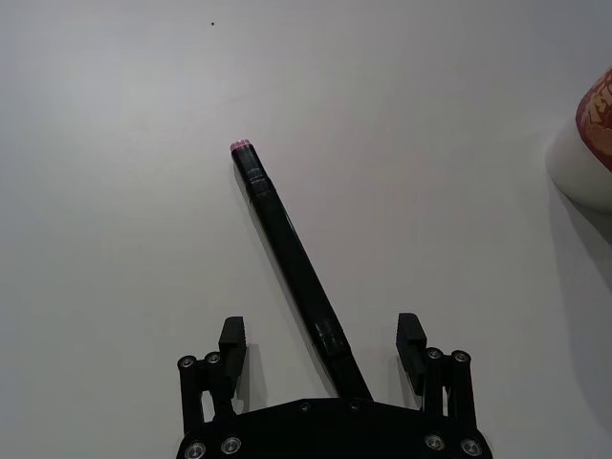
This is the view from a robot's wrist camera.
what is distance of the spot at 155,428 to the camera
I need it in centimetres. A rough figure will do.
17
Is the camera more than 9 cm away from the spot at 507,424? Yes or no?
Yes
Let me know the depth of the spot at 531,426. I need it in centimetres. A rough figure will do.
19
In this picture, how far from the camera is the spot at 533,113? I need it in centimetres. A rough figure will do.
25
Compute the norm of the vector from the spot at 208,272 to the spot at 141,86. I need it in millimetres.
124
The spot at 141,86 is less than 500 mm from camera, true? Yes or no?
Yes
